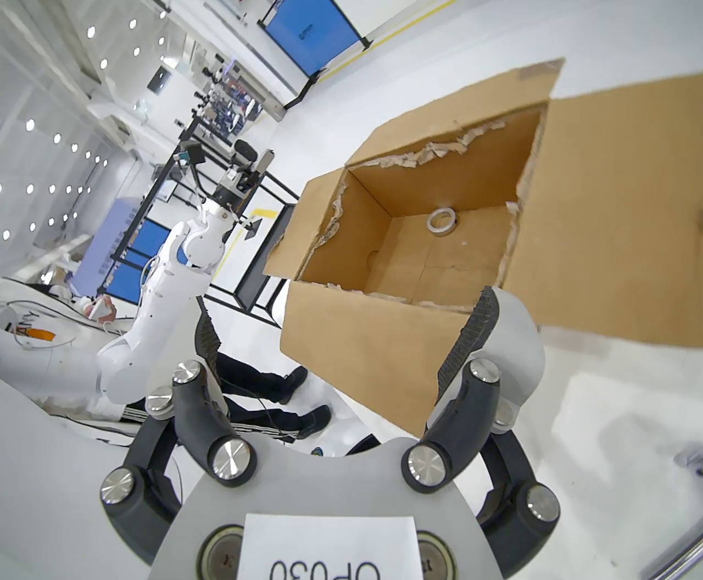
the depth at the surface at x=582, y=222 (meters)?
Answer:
0.19
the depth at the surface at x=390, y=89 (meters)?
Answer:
2.25
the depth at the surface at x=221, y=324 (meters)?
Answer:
2.63
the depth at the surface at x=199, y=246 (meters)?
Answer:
0.56
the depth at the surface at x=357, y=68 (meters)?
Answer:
3.03
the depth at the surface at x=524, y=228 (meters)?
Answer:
0.22
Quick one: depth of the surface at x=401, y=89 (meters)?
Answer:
2.11
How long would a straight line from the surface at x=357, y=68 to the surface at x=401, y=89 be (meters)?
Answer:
1.35
